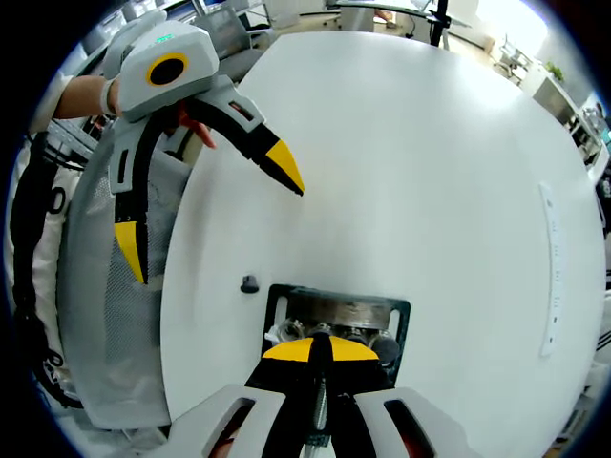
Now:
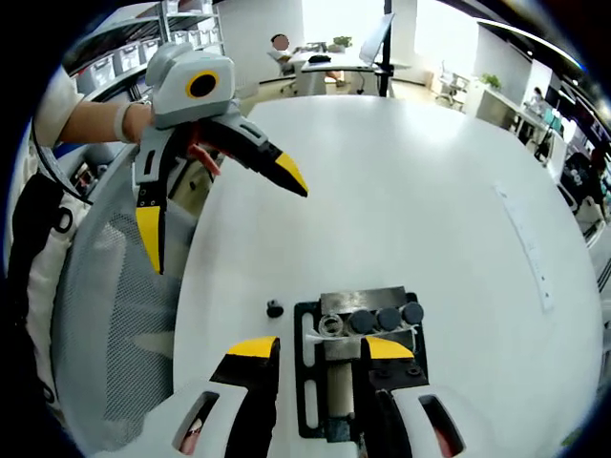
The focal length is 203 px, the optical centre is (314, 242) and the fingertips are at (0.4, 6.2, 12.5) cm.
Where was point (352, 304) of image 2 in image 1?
[324, 313]
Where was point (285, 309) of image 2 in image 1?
[261, 288]
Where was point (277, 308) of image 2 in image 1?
[252, 285]
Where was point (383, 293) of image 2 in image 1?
[362, 309]
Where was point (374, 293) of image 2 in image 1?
[353, 306]
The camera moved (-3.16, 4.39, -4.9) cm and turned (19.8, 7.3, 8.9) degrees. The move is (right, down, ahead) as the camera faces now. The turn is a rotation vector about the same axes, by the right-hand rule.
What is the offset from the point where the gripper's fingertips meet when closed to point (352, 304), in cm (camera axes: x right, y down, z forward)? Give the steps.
Match in image 1: (324, 313)
Lens distortion: small
Corrected for the turn = (324, 313) rotated by (-19.8, -7.3, -8.9) degrees = (317, 405)
Parallax in y = 405 - 304 = 101 px
Pixels from centre = 405 - 242 = 163 px
Depth = (focal length * move down - pixels from centre * move ahead) / parallax = (203 * 4.39 - 163 * (-4.9)) / 101 = (891.17 - (-798.7)) / 101 = 1689.87 / 101 = 16.7 cm
Right of the camera: about 3.3 cm
Down from the camera: about 5.4 cm
From the fingertips = (right, down, depth) - fingertips = (3.3, 5.4, 16.7) - (0.4, 6.2, 12.5) = (2.9, -0.8, 4.2) cm
If I closed now, would that point be between the fingertips? no
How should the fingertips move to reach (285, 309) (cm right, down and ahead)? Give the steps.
Match in image 1: (261, 288)
Lens distortion: small
Corrected for the turn = (261, 288) rotated by (-19.8, -7.3, -8.9) degrees = (236, 388)
Parallax in y = 388 - 309 = 79 px
Pixels from centre = 388 - 242 = 146 px
Depth = (focal length * move down - pixels from centre * move ahead) / parallax = (203 * 4.39 - 146 * (-4.9)) / 79 = (891.17 - (-715.4)) / 79 = 1606.57 / 79 = 20.3 cm
Right of the camera: about -3.0 cm
Down from the camera: about 7.1 cm
From the fingertips = (right, down, depth) - fingertips = (-3.0, 7.1, 20.3) - (0.4, 6.2, 12.5) = (-3.4, 0.9, 7.8) cm
If I closed now, would that point be between the fingertips? no
